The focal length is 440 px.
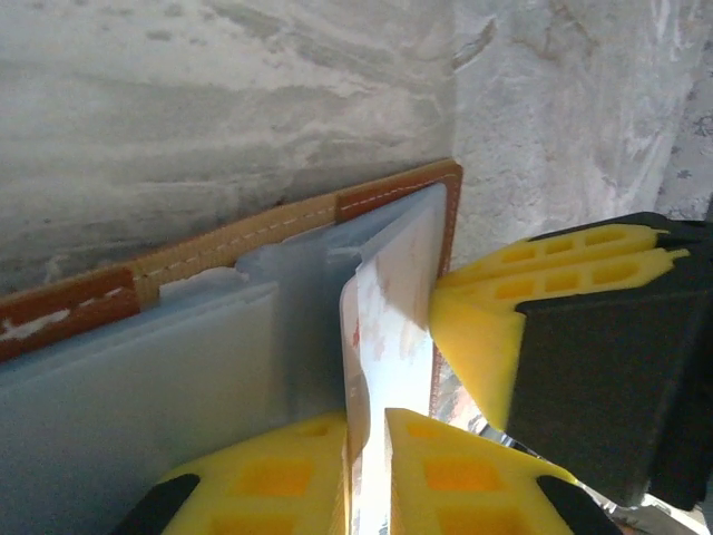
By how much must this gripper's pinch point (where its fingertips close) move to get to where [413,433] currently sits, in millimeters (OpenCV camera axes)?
(8, -6, -15)

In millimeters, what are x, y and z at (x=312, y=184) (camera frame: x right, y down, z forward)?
(-10, -17, 91)

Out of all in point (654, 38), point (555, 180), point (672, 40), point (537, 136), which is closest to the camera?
point (537, 136)

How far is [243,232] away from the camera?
0.074 meters

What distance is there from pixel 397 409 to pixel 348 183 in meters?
0.050

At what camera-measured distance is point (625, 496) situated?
104mm

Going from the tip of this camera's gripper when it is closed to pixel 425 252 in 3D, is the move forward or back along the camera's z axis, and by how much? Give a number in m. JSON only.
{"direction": "forward", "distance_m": 0.026}

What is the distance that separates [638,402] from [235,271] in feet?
0.292

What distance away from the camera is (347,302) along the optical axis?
0.079 m

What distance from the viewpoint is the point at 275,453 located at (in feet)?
0.232

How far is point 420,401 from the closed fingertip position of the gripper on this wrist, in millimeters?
51

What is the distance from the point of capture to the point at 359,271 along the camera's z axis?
81mm

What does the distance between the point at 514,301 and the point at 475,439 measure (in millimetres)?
43

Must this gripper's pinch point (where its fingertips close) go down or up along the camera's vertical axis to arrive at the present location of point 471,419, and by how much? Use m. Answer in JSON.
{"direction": "down", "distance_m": 0.043}

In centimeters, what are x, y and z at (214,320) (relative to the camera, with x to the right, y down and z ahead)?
(-2.2, 0.8, 6.6)

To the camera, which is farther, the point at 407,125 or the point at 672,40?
the point at 672,40

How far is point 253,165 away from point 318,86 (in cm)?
2.1

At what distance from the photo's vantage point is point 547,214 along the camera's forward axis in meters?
0.215

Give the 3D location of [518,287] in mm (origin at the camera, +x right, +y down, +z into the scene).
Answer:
(41, 5, 114)

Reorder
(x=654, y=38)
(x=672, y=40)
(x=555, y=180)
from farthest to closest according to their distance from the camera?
(x=672, y=40), (x=654, y=38), (x=555, y=180)

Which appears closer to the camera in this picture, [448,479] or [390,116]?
[448,479]

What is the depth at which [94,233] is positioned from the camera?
0.202 feet

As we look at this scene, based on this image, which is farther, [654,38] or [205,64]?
[654,38]

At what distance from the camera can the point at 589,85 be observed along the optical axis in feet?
0.673

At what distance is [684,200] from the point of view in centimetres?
52.9

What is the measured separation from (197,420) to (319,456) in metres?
0.020

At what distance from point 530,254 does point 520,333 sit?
39 millimetres
